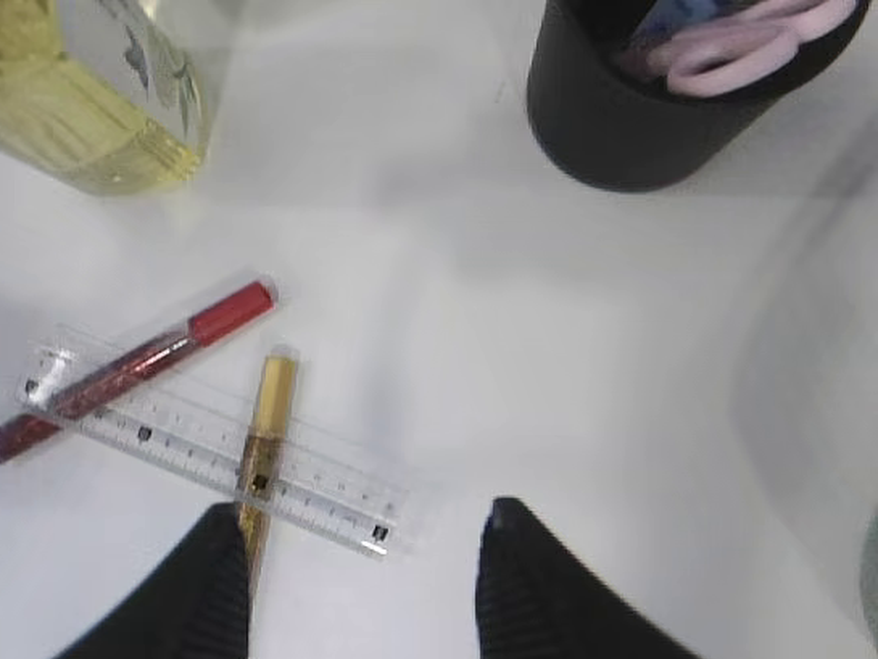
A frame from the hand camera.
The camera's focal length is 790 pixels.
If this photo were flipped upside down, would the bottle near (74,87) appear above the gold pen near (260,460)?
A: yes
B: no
B

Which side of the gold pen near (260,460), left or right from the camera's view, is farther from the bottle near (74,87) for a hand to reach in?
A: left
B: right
B

